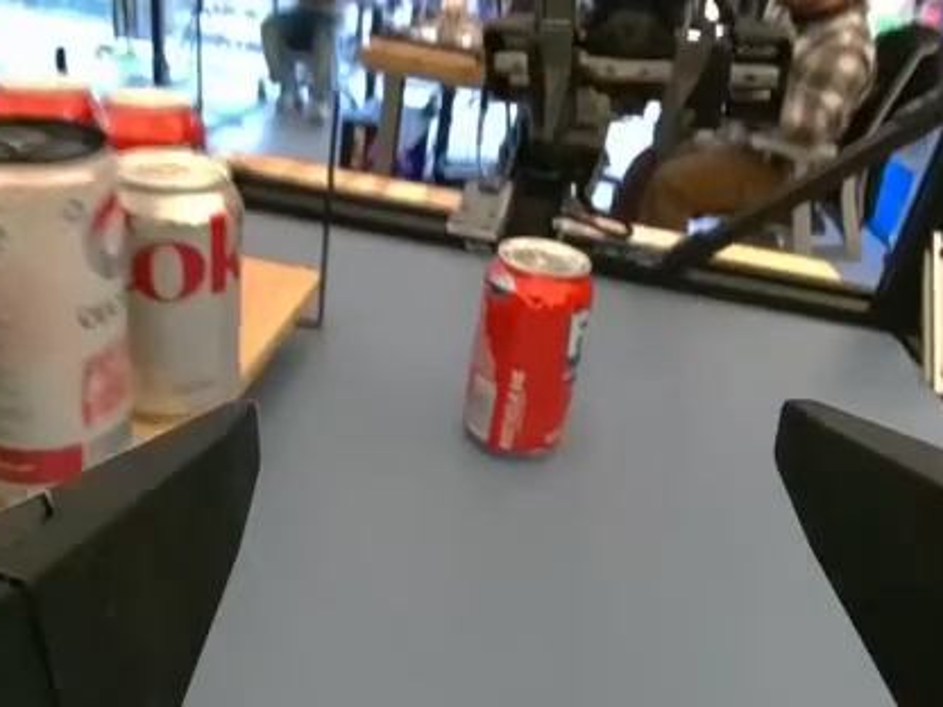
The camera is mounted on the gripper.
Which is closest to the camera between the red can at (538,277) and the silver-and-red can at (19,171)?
silver-and-red can

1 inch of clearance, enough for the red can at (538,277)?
No

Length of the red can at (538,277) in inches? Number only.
5.4

